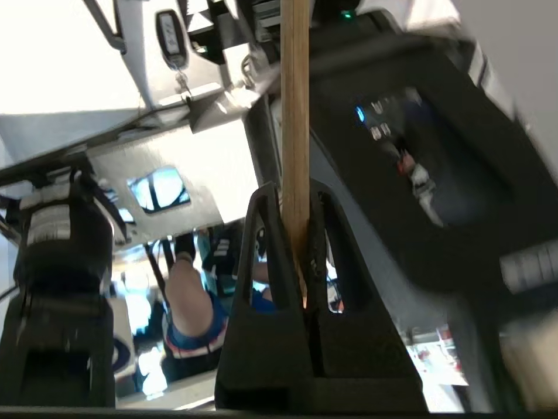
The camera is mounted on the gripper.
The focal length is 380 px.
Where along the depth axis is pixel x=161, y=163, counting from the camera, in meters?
approx. 0.368 meters
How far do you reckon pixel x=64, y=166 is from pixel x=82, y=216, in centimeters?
approx. 5.0 centimeters
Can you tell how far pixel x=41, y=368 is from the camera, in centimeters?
approx. 28.4 centimeters
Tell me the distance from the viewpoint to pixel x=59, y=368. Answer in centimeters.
approx. 29.1 centimeters
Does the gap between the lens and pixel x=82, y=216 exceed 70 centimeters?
no
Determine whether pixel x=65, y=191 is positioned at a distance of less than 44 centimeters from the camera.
yes
